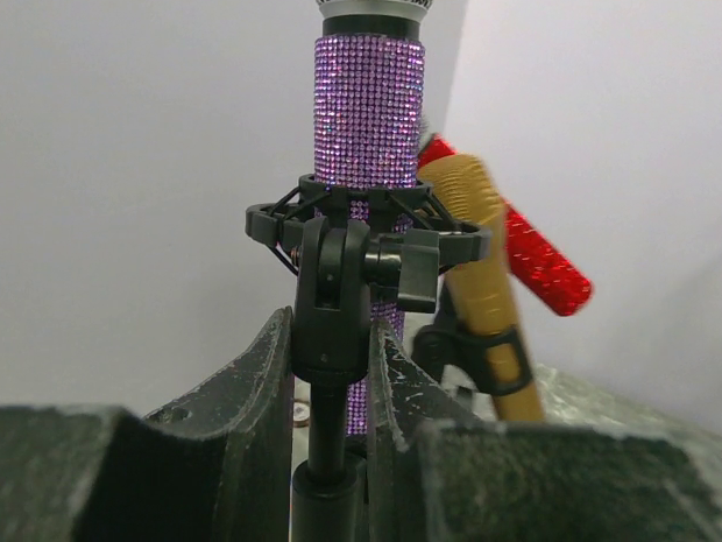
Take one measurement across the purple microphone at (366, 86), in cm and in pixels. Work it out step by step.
True size ≈ 3.8 cm
Endpoints: (315, 86), (422, 86)
Apparent size = 422 - 315 = 107 px
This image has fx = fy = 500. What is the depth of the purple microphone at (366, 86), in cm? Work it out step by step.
Depth = focal length * true size / apparent size = 500 * 3.8 / 107 = 17.8 cm
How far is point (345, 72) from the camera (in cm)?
17.2
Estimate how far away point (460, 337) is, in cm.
30.0
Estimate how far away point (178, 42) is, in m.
0.32
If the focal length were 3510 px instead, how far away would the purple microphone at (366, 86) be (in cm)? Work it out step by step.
Depth = focal length * true size / apparent size = 3510 * 3.8 / 107 = 124.7 cm
